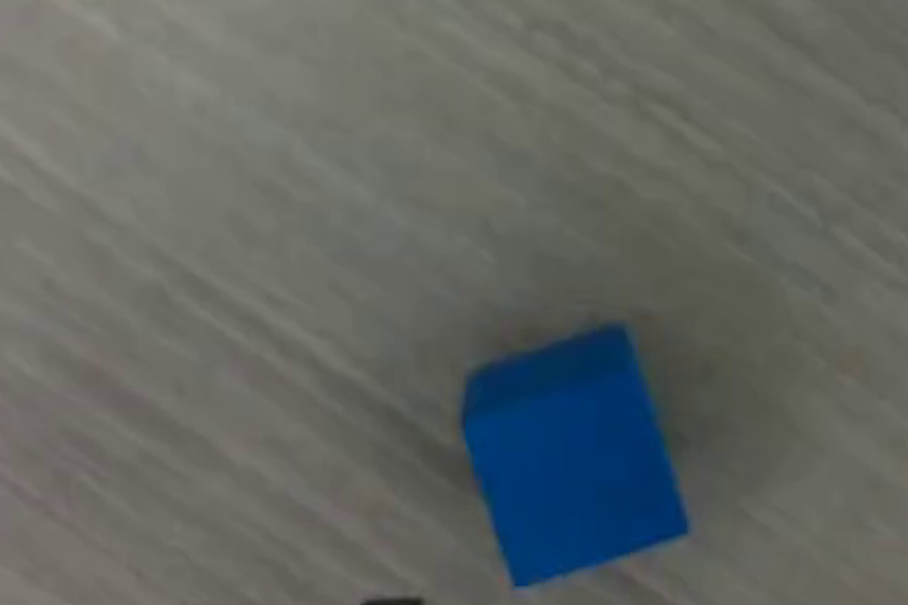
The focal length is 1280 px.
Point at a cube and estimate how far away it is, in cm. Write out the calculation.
Location: (574, 471)
Edges: (535, 351), (603, 562)
Span in pixels = sqrt((603 - 535)**2 + (562 - 351)**2) = 222 px
True span ~ 3.2 cm
Distance = focal length * true span / span in pixels = 1280 * 3.2 / 222 = 18.5 cm
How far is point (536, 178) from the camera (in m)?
0.195
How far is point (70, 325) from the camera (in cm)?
19.8
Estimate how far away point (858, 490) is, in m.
0.202
